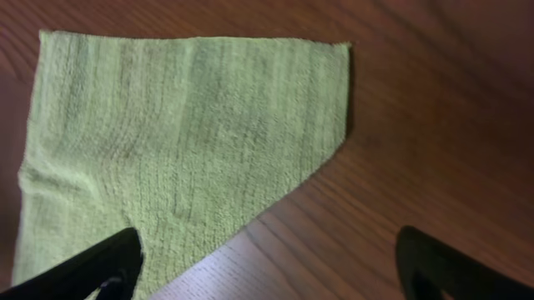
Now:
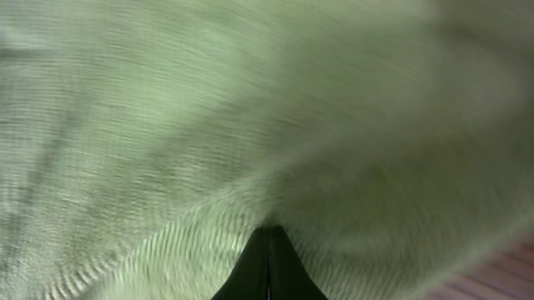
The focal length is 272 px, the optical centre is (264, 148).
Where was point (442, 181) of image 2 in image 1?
[473, 225]
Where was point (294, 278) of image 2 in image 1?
on the gripper
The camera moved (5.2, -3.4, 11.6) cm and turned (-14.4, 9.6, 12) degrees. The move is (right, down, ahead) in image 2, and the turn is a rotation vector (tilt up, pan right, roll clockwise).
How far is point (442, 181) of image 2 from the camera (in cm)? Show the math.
Same point in image 1: (473, 225)
Lens distortion: small
Without the rotation = (473, 225) rotated by (14.4, -9.6, -12) degrees = (409, 116)
Shift in y = 116 - 181 = -65 px
Pixels from centre = 116 - 148 = -32 px
Depth = (focal length × move down - pixels from centre × move ahead) / shift = (272 × (-3.4) - (-32) × 11.6) / (-65) = (-924.8 - (-371.2)) / (-65) = -553.6 / (-65) = 8.5 cm
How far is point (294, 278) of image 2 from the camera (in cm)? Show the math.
Same point in image 1: it moves with the camera, so can't triangulate
Depth by eye ≈ 6.0 cm
